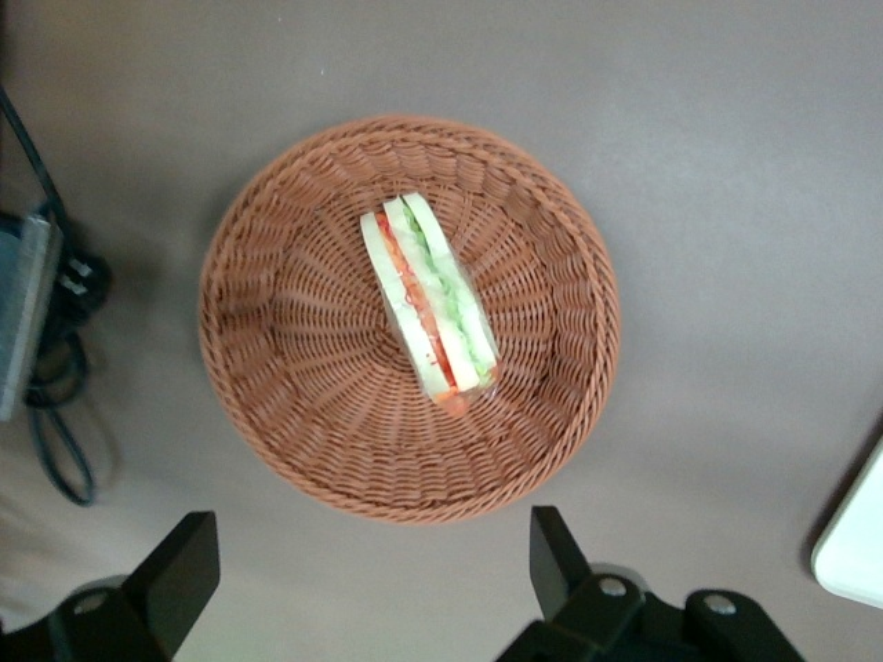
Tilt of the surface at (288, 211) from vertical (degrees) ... 29
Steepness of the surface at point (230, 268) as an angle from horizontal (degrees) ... 58
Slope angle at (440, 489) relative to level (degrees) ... 62
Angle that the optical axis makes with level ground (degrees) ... 74
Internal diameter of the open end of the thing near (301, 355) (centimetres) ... 27.2
